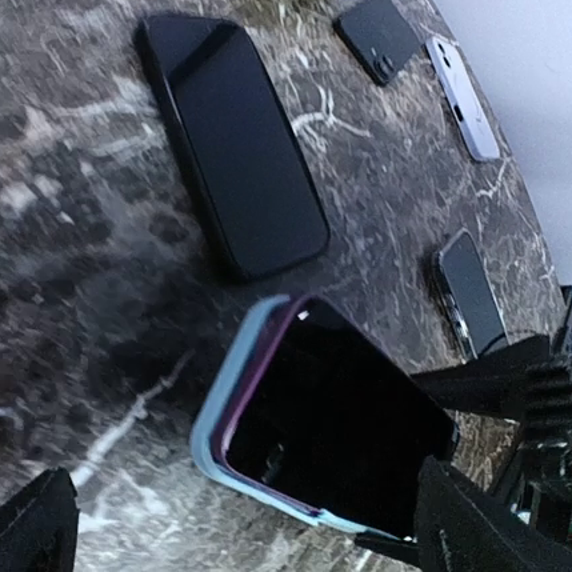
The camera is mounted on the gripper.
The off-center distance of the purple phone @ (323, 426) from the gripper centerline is 2.9 cm to the right.
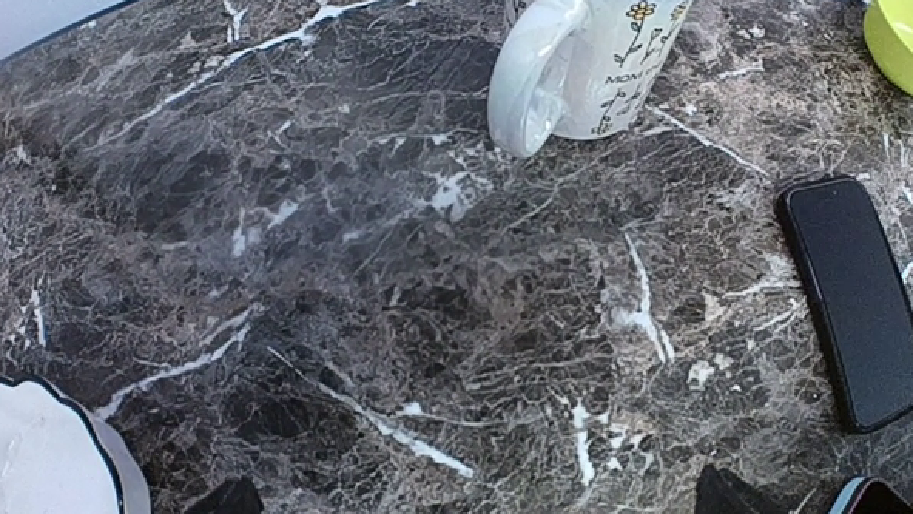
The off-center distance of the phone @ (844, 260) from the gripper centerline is 21.6 cm to the right.
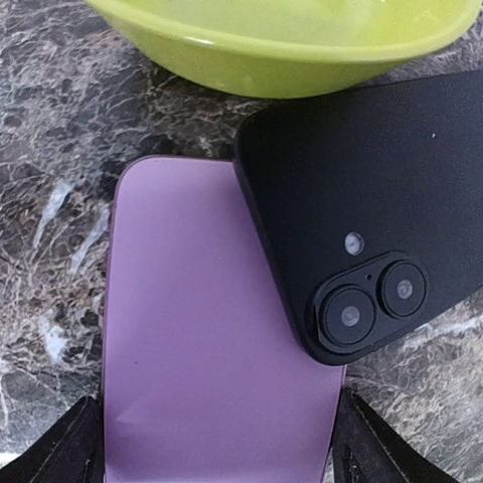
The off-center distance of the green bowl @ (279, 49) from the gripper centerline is 1.0 cm to the right.
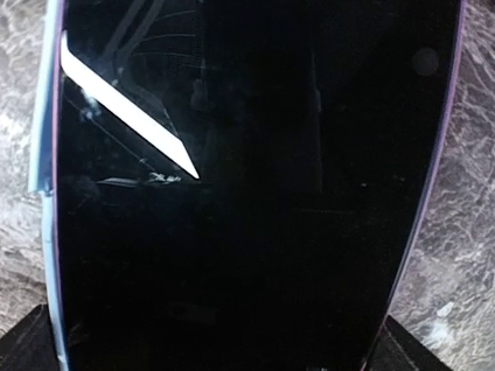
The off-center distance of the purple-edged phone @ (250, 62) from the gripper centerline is 0.8 cm to the right.
